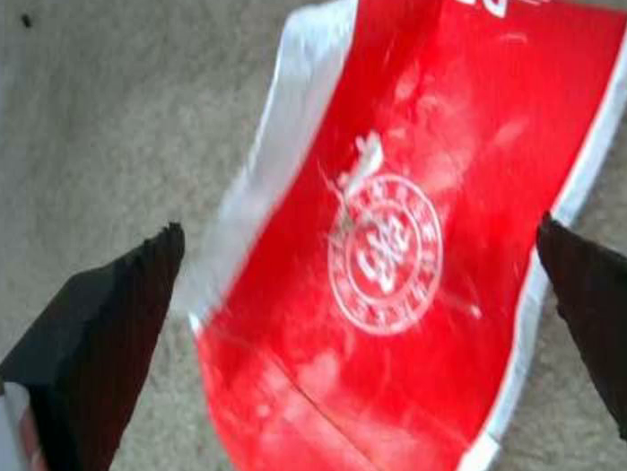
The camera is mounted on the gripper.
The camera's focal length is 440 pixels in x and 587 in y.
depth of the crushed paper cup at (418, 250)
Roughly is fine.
~16 cm.
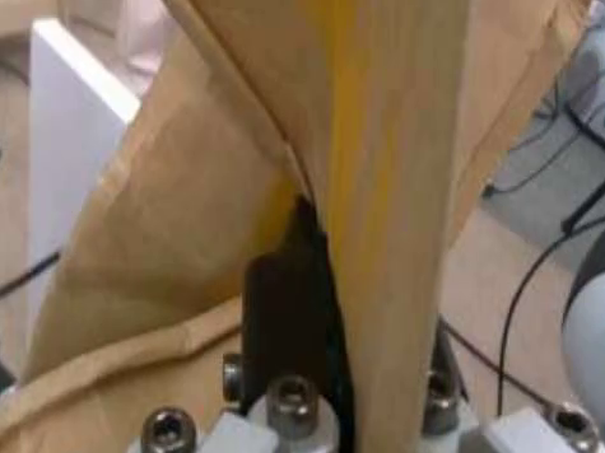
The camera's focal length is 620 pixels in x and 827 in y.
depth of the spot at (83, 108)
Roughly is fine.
~63 cm.
